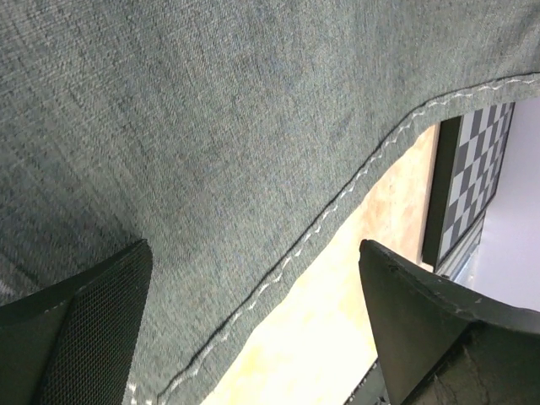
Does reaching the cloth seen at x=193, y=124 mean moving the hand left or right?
Left.

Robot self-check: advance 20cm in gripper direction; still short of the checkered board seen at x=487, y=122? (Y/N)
Y.

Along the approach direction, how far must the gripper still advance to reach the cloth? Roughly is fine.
About 4cm.

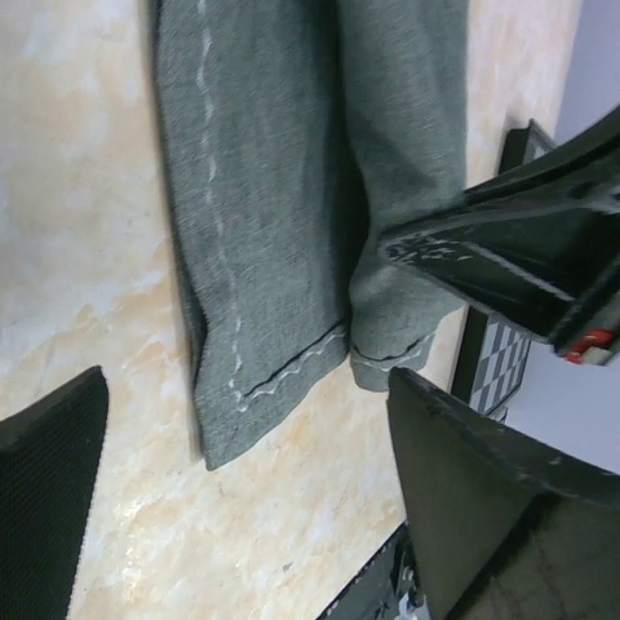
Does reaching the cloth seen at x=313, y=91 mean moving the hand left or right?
Right.

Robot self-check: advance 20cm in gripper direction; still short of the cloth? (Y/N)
N.

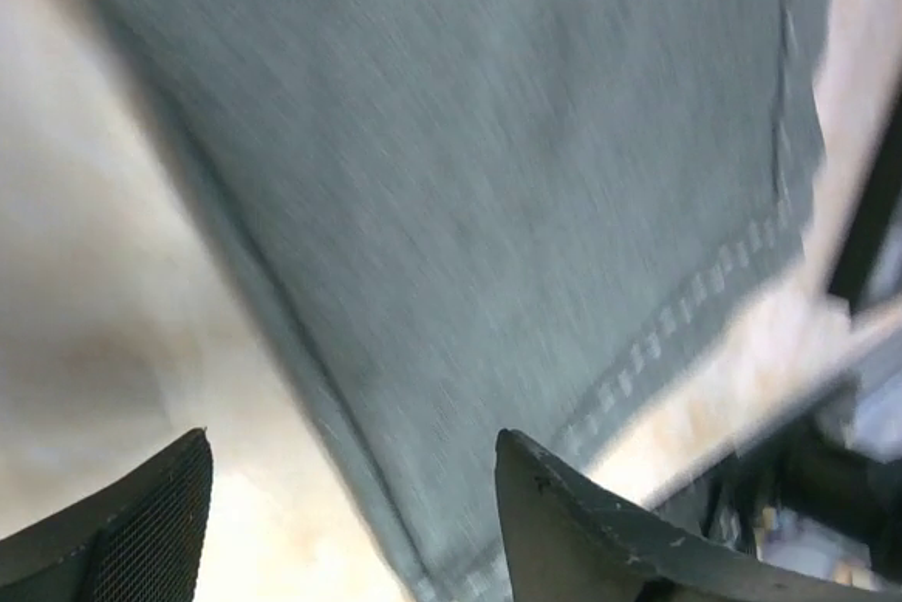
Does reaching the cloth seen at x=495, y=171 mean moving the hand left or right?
Right.

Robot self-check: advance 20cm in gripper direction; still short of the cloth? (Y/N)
N.

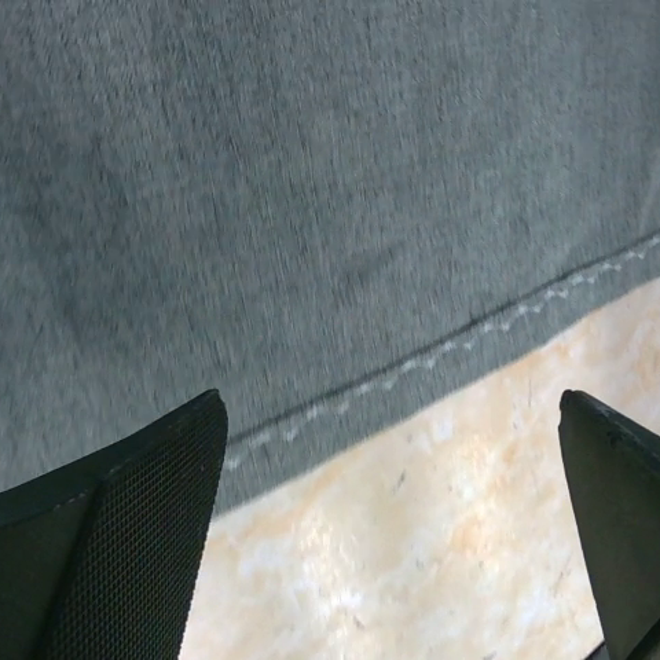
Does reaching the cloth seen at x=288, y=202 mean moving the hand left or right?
Left.

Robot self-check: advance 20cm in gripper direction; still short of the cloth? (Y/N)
N.

